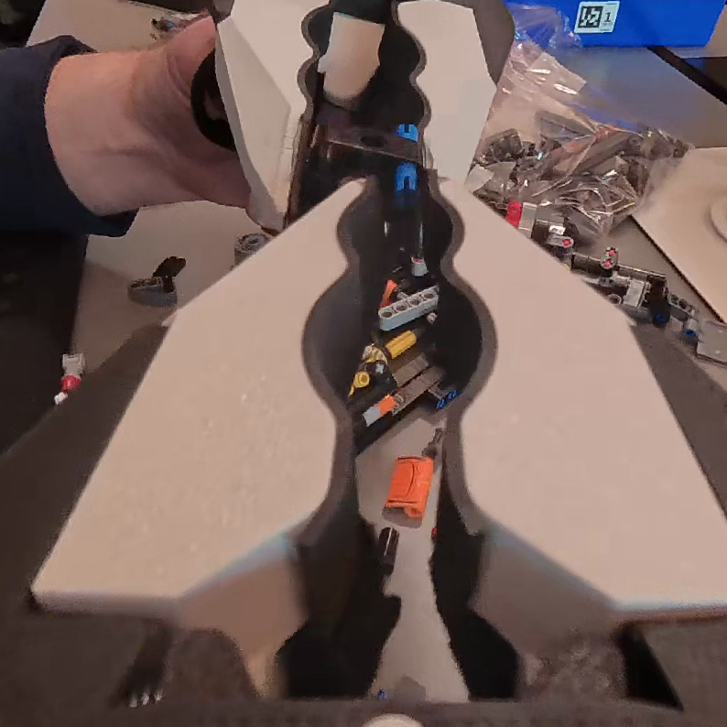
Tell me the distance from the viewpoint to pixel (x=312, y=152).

About 149 mm

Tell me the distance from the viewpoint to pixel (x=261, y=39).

About 169 mm

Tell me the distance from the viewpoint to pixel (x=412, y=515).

About 291 mm

